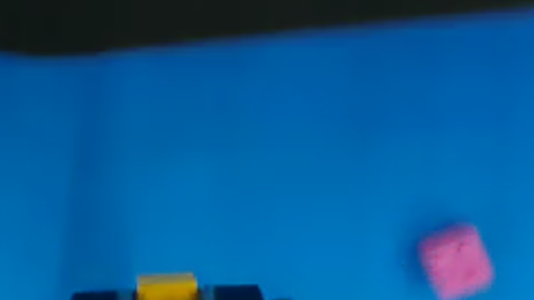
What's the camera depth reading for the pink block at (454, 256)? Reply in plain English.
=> That's 31.2 cm.
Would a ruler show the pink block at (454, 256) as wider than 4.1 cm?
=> No
